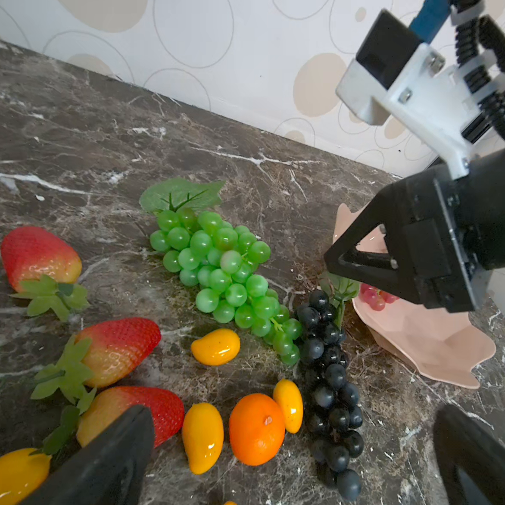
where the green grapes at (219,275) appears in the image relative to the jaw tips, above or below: above
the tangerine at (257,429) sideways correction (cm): left: 2
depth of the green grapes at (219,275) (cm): 24
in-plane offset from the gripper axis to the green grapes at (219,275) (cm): left: 6, down: 3
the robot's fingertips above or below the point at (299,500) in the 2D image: above
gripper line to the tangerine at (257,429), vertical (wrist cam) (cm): down: 10
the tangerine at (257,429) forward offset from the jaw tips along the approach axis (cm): 7
